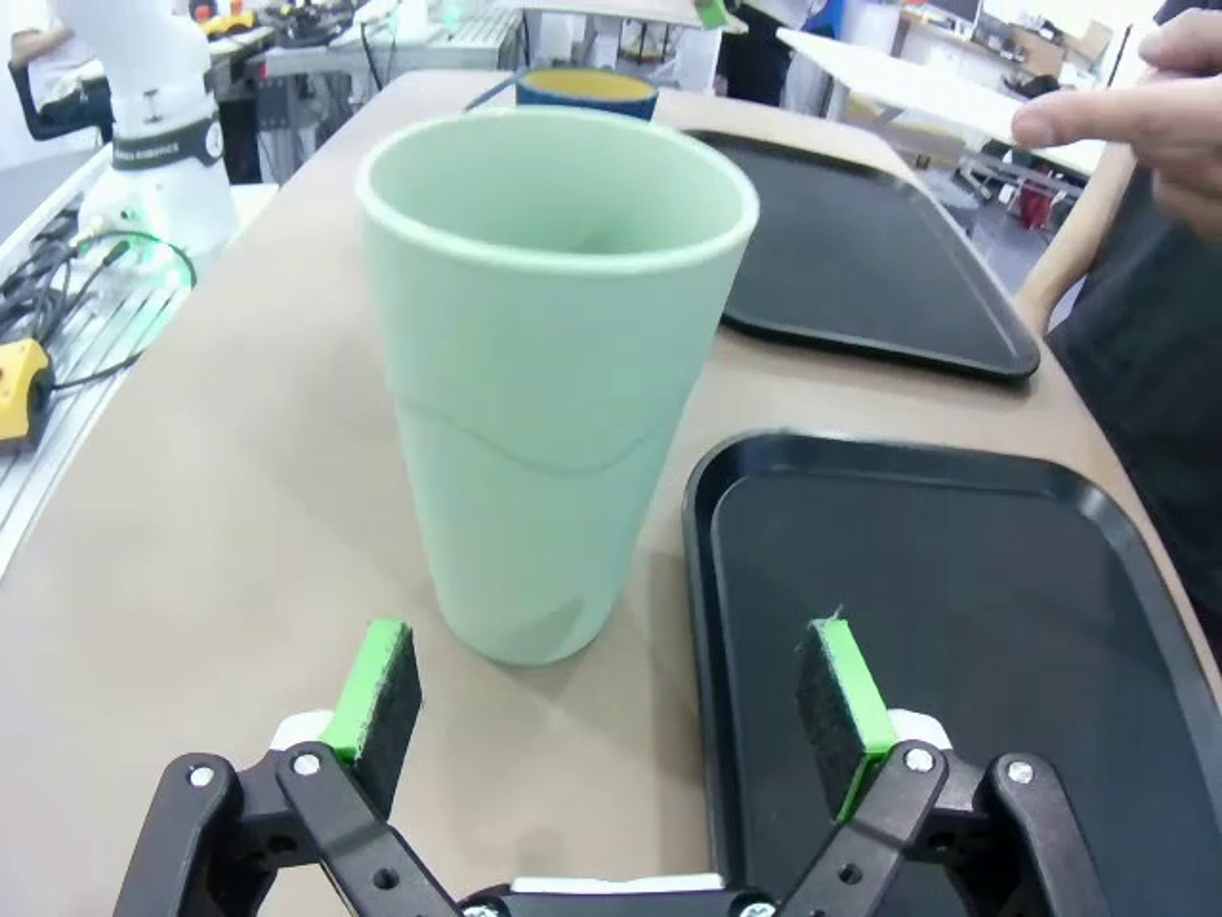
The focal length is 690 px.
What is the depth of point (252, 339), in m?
0.337
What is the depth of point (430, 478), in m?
0.170
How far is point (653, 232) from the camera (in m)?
0.180
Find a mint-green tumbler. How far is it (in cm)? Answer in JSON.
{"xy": [608, 297], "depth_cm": 11.7}
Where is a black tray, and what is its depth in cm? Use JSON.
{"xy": [1003, 597], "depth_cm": 27.6}
